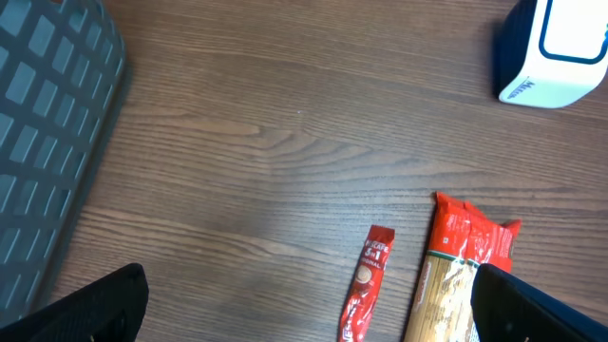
Aligning the claw with the long orange package at 355,319 in the gripper's frame takes five centimetres right and nineteen centimetres down.
The camera is separated from the long orange package at 355,319 by thirty centimetres.
